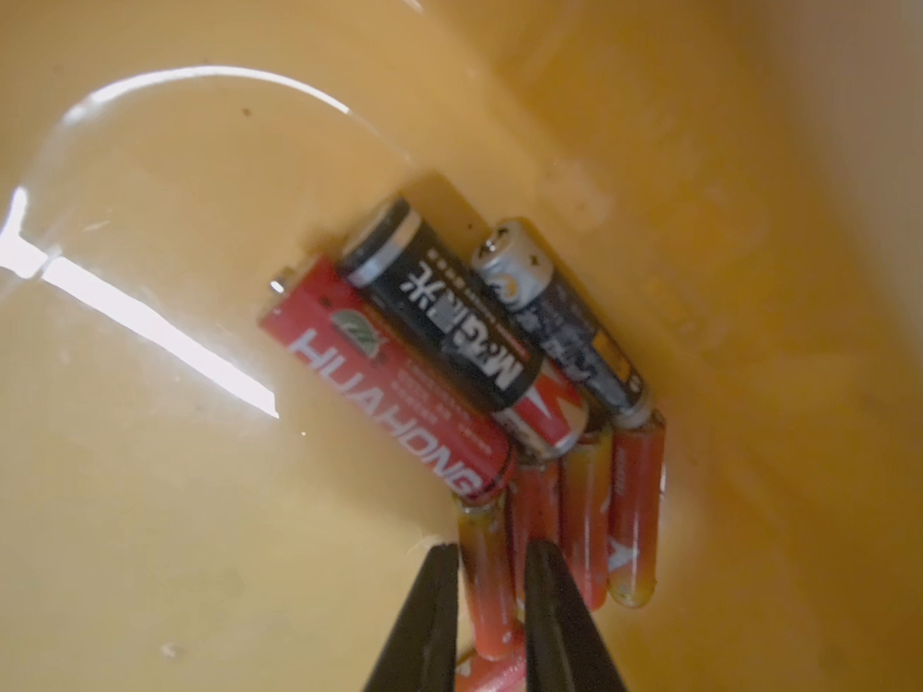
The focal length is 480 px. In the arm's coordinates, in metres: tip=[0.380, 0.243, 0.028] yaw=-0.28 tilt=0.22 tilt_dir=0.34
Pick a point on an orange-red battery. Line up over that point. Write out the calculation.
Orange-red battery: pixel (636, 488)
Spot straight below the gripper: (493, 562)
Error right in the picture ≈ 0.027 m
Error up in the picture ≈ 0.016 m
Picture right, in the arm's axes = (cos(yaw), sin(yaw)) = (cos(-0.28), sin(-0.28)) = (0.961, -0.276)
Picture up, in the arm's axes = (-sin(yaw), cos(yaw)) = (0.276, 0.961)
Move = error right · picture right + error up · picture up = 0.027 · (0.961, -0.276) + 0.016 · (0.276, 0.961) = (0.030, 0.008) m
New position = tip + move = (0.380, 0.243) + (0.030, 0.008) = (0.410, 0.251) m
Distance to move = √(0.030² + 0.008²) = 0.031 m
Lined up before moving (within 0.02 m)? 0.031 ≥ 0.02, so no
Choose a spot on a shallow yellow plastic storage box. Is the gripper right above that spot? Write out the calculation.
Shallow yellow plastic storage box: pixel (166, 43)
Spot straight below the gripper: (493, 562)
Error right in the picture ≈ -0.045 m
Error up in the picture ≈ 0.087 m
Picture right, in the arm's axes = (cos(yaw), sin(yaw)) = (cos(-0.28), sin(-0.28)) = (0.961, -0.276)
Picture up, in the arm's axes = (-sin(yaw), cos(yaw)) = (0.276, 0.961)
Move = error right · picture right + error up · picture up = -0.045 · (0.961, -0.276) + 0.087 · (0.276, 0.961) = (-0.019, 0.096) m
New position = tip + move = (0.380, 0.243) + (-0.019, 0.096) = (0.361, 0.339) m
Distance to move = √((-0.019)² + 0.096²) = 0.098 m
Lined up (within 0.02 m)? 0.098 ≥ 0.02, so no
